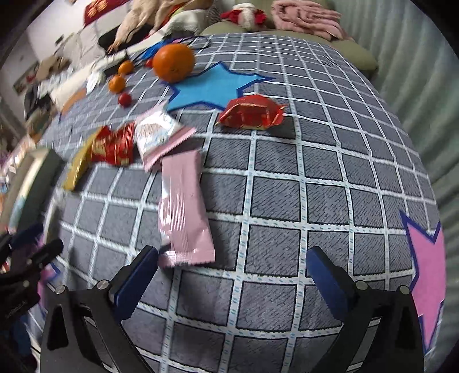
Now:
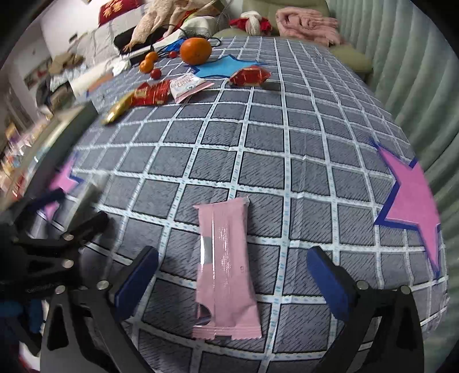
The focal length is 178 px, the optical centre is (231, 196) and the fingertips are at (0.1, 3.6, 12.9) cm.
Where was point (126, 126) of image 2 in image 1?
[89, 199]
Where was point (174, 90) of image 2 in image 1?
[140, 144]
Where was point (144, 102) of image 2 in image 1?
[105, 160]
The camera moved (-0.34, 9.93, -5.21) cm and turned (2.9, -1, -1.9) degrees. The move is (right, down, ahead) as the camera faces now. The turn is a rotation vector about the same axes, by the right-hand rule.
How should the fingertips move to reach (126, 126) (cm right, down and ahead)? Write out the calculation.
Match in image 1: (89, 199)
Lens distortion: too large to triangulate
Depth by eye: about 19.4 cm
Right of the camera: about -14.2 cm
Down from the camera: about -9.4 cm
Offset = (right, down, depth) - fingertips = (-14.2, -9.4, 19.4) - (0.1, 3.6, 12.9) = (-14.3, -13.0, 6.5) cm
If I closed now, would that point be between the fingertips? no
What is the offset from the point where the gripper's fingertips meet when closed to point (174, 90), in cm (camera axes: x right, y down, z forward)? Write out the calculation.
Match in image 1: (140, 144)
Lens distortion: too large to triangulate
Depth by eye: about 20.1 cm
Right of the camera: about -7.8 cm
Down from the camera: about -14.3 cm
Offset = (right, down, depth) - fingertips = (-7.8, -14.3, 20.1) - (0.1, 3.6, 12.9) = (-7.9, -17.9, 7.2) cm
If I closed now, would that point be between the fingertips? no
